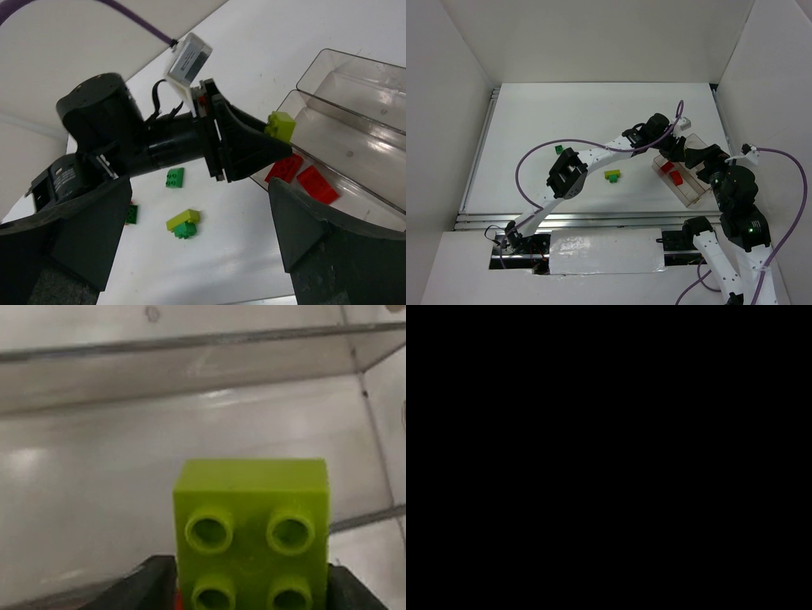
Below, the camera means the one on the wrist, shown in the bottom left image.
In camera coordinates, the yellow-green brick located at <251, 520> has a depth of 5 inches.
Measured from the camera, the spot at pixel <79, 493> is 10 inches away.
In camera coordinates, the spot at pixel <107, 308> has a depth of 11 inches.
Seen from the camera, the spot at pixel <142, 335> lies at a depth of 11 inches.
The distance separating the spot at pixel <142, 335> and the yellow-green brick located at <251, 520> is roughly 7 inches.
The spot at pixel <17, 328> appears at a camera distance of 10 inches.
